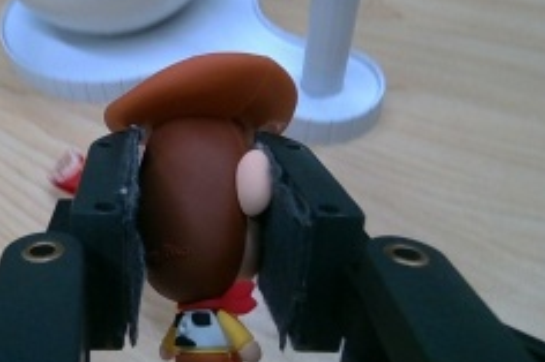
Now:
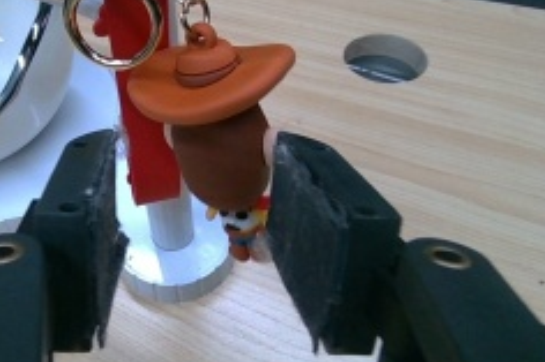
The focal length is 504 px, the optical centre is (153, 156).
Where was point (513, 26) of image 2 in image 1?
out of view
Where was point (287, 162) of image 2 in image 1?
on the gripper
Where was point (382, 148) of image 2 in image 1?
[523, 30]
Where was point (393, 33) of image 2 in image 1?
out of view
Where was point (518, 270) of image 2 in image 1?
out of view
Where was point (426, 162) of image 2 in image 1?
out of view
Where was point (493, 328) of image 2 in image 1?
on the gripper
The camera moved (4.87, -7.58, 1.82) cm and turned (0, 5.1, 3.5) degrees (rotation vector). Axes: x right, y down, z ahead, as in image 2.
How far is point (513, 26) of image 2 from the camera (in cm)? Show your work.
In image 1: out of view, so can't triangulate
Depth ≈ 32.3 cm
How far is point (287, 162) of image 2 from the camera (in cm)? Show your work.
In image 1: it moves with the camera, so can't triangulate
Depth ≈ 9.4 cm
